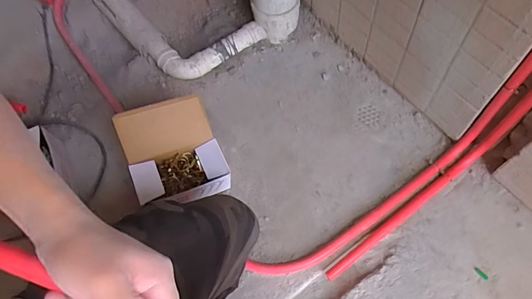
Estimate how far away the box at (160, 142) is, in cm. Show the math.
Edges: (157, 103), (189, 201)
Real size ≈ 20.8 cm
Apparent size = √((189 - 157)² + (201 - 103)²) = 103 px
Focal length ≈ 390 px
Distance = focal length · real size / apparent size = 390 · 20.8 / 103 = 78.8 cm
